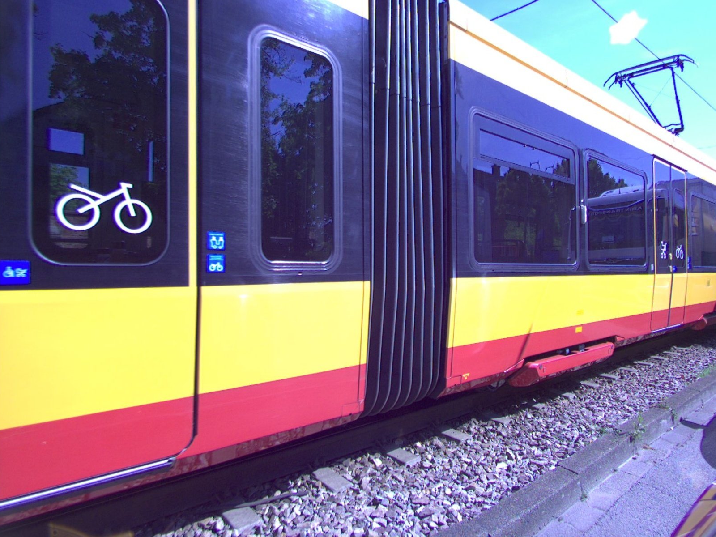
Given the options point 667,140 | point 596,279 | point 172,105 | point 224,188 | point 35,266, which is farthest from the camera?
point 667,140

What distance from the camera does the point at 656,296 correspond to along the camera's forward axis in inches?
236

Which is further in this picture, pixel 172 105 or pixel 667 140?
pixel 667 140

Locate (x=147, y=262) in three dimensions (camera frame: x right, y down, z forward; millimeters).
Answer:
(-920, -27, 1960)

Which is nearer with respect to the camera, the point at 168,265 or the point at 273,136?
the point at 168,265

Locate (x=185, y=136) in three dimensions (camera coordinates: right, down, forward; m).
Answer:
(-0.79, -0.58, 2.05)

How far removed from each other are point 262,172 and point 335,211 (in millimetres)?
514

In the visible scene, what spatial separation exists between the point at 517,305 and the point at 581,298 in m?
1.22

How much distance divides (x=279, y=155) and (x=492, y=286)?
2.00 metres

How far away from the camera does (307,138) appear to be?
272 cm

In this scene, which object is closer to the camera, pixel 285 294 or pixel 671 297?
pixel 285 294

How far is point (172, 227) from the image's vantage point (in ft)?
6.68

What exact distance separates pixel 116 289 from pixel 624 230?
5.50 meters

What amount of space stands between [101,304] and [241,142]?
1.04 metres

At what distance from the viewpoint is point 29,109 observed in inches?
68.8

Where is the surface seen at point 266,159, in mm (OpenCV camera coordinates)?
(-520, -599, 2544)

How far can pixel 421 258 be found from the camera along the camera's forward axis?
3.15m

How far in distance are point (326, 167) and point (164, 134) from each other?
1.03 m

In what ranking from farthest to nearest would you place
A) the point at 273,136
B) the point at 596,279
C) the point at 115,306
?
the point at 596,279
the point at 273,136
the point at 115,306

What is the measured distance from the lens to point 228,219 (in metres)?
2.22

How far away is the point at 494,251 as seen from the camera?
143 inches

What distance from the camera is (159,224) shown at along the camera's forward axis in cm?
201

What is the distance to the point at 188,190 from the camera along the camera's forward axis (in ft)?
6.86
